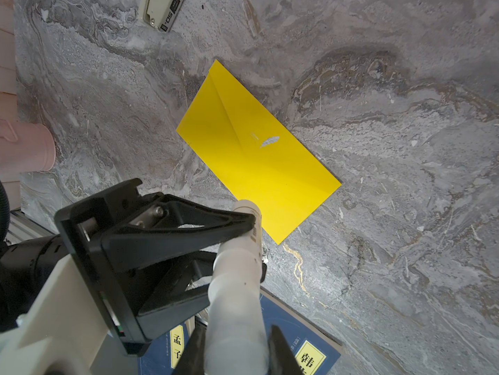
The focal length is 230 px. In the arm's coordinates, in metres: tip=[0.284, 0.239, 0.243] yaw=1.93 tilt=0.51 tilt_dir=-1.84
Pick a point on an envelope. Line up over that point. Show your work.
Envelope: pixel (270, 172)
Spot straight below the gripper: (231, 339)
Error right in the picture ≈ -0.047 m (measured parallel to the ground, though from here the point appears right of the landing spot)
Error up in the picture ≈ 0.053 m
Picture right, in the arm's axes = (cos(yaw), sin(yaw)) = (cos(1.93), sin(1.93)) = (-0.352, 0.936)
Picture up, in the arm's axes = (-sin(yaw), cos(yaw)) = (-0.936, -0.352)
Move = error right × picture right + error up × picture up = -0.047 × (-0.352, 0.936) + 0.053 × (-0.936, -0.352) = (-0.033, -0.063) m
Target = tip + move = (0.284, 0.239) + (-0.033, -0.063) = (0.251, 0.176) m
Distance to move = √((-0.033)² + (-0.063)²) = 0.071 m
Lined up before the move (within 0.02 m)? 0.071 ≥ 0.02, so no
